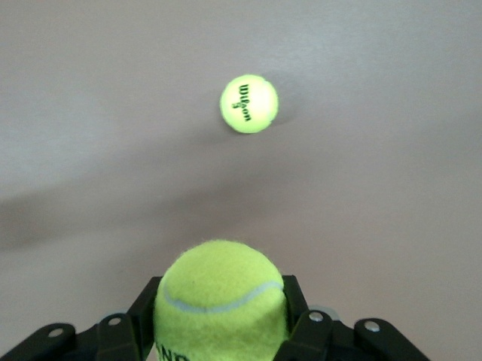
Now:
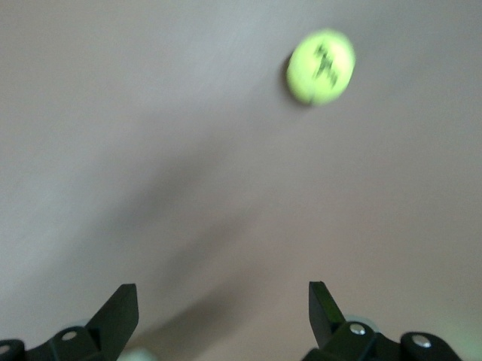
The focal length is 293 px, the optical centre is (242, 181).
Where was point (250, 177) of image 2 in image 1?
[170, 169]
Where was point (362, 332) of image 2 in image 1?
on the gripper
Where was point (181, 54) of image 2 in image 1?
[146, 45]
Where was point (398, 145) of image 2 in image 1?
[309, 199]
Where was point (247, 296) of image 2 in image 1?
[135, 269]
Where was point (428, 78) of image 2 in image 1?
[356, 152]
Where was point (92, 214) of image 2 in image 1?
[33, 144]
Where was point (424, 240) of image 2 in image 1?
[308, 294]
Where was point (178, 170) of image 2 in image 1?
[113, 138]
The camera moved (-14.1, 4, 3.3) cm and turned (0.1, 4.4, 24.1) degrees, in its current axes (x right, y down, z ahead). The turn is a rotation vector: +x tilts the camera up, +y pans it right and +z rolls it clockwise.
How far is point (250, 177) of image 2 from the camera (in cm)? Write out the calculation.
Match in image 1: (170, 169)
Lens distortion: small
Without the rotation = (170, 169) rotated by (-0.1, -4.4, -24.1) degrees = (148, 205)
Disparity in x = 148 − 250 = -102 px
Pixels from centre = 148 − 242 = -94 px
Depth = (focal length × move right − pixels from centre × move ahead) / disparity = (293 × (-14.1) − (-94) × 3.3) / (-102) = (-4131.3 − (-310.2)) / (-102) = -3821.1 / (-102) = 37.5 cm
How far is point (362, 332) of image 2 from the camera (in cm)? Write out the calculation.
Match in image 1: it moves with the camera, so can't triangulate
Estimated depth ≈ 10.1 cm
